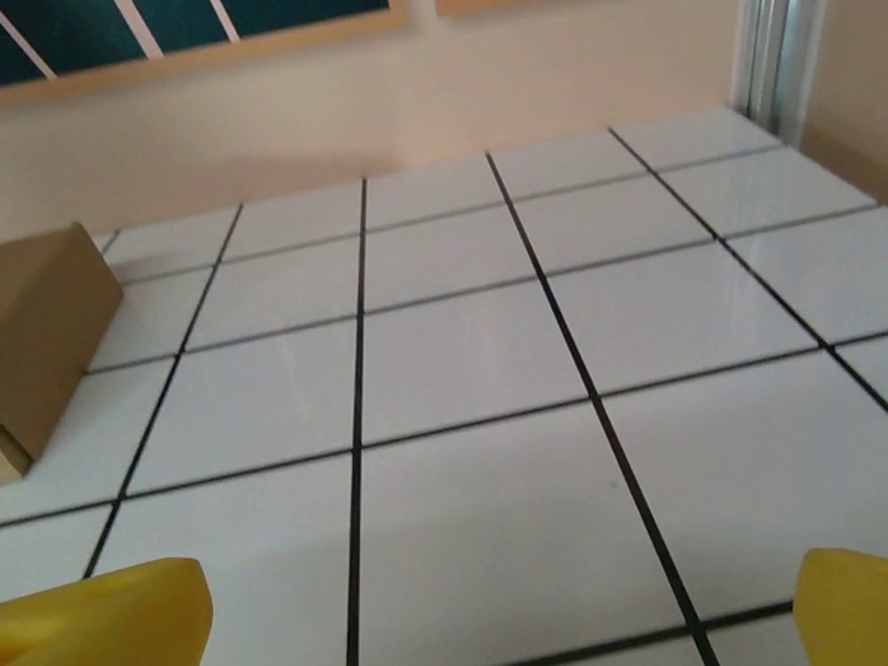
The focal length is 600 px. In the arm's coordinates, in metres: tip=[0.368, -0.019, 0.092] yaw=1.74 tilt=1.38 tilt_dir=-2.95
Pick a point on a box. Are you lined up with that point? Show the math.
Box: at (58, 288)
Going straight down, the gripper lands: below the picture
Error right in the picture ≈ -0.239 m
Error up in the picture ≈ 0.226 m
Picture right, in the arm's axes = (cos(yaw), sin(yaw)) = (cos(1.74), sin(1.74)) = (-0.168, 0.986)
Picture up, in the arm's axes = (-sin(yaw), cos(yaw)) = (-0.986, -0.168)
Move = error right · picture right + error up · picture up = -0.239 · (-0.168, 0.986) + 0.226 · (-0.986, -0.168) = (-0.183, -0.274) m
Target = tip + move = (0.368, -0.019) + (-0.183, -0.274) = (0.185, -0.293) m
Length of the move = √((-0.183)² + (-0.274)²) = 0.329 m
Lined up (within 0.02 m)? 0.329 ≥ 0.02, so no
